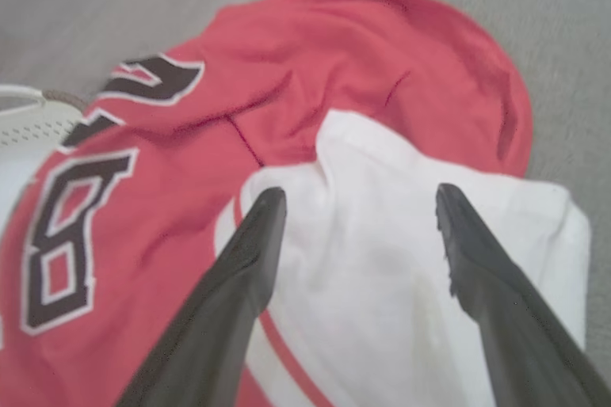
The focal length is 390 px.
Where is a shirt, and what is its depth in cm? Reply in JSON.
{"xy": [360, 52], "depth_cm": 19.2}
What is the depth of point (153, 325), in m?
0.121
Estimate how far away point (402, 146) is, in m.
0.155
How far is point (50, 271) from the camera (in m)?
0.131
